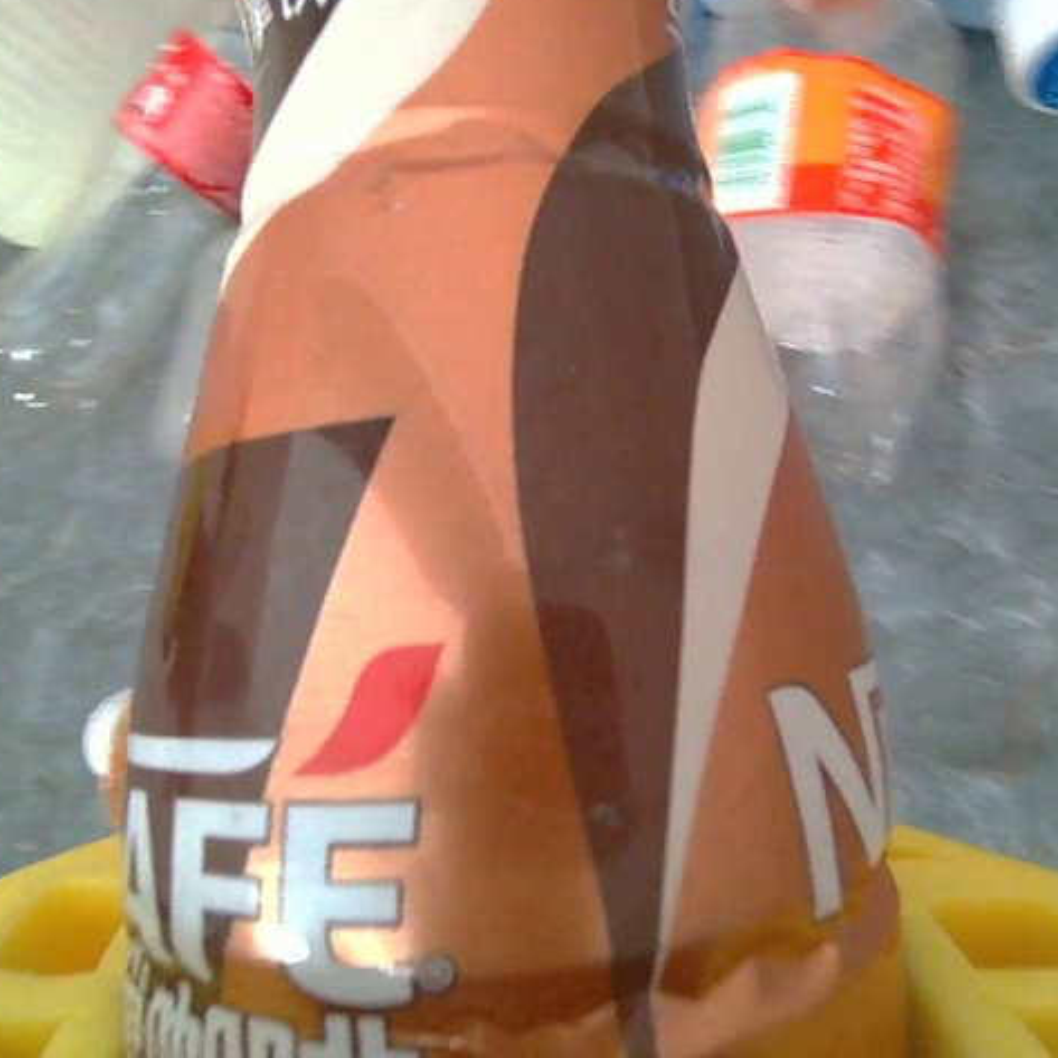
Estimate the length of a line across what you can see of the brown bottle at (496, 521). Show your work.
Physical span ~ 4.5 cm
Endpoints: (173, 521), (833, 521)
Span in the image = 833 - 173 = 660 px
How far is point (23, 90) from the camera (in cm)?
39.6
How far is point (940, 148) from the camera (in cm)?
18.5
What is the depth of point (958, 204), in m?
0.21
